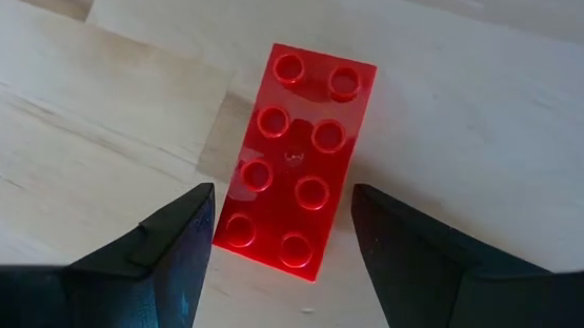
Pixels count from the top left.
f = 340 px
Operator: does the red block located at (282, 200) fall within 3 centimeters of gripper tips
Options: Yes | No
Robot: Yes
